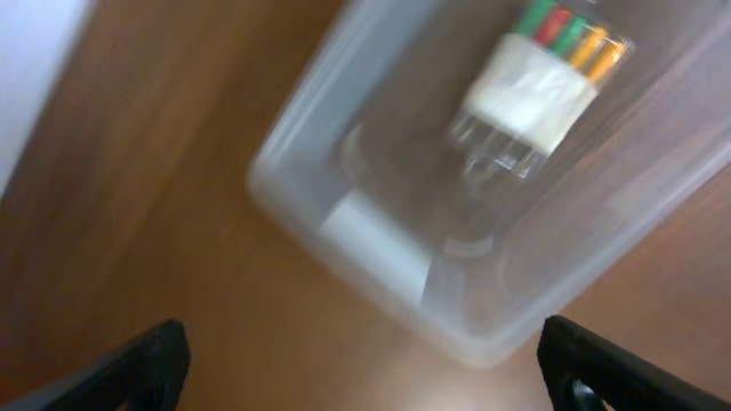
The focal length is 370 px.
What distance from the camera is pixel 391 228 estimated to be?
32.7 cm

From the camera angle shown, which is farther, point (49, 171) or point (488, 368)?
point (49, 171)

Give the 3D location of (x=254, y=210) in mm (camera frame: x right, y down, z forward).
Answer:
(-107, 4, 353)

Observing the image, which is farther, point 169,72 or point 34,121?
point 34,121

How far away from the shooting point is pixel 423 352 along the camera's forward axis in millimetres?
345

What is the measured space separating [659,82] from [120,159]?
475 mm

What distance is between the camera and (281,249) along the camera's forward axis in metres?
0.355

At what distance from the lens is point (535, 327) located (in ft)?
1.039

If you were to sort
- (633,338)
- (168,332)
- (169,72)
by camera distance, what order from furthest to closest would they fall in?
(169,72) → (633,338) → (168,332)

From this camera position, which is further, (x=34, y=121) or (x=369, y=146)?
(x=34, y=121)

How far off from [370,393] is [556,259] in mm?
217

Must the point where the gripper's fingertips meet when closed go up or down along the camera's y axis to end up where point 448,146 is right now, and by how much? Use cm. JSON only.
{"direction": "up", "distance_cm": 8.2}

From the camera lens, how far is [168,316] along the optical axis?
403 millimetres

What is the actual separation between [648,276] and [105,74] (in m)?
0.516

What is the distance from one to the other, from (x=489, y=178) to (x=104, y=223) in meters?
0.396

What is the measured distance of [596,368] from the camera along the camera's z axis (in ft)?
0.239

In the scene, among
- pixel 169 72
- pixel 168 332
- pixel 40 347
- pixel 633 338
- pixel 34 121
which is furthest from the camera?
pixel 40 347

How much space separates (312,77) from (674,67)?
268mm

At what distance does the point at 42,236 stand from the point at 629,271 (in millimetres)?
594

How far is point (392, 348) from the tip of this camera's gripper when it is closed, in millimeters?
276

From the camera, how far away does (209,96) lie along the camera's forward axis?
339 millimetres

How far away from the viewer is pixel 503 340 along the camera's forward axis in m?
0.325

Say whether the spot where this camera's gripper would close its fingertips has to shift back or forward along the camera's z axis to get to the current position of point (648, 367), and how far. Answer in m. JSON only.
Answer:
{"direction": "back", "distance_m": 0.028}

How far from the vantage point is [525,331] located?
31.9 cm

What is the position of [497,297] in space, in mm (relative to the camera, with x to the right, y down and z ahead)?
(112, 78, 319)

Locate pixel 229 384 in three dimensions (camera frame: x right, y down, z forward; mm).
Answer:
(-151, 195, 404)

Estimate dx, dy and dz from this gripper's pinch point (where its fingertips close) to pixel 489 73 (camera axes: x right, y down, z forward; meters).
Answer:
(0.087, -0.127, 0.165)
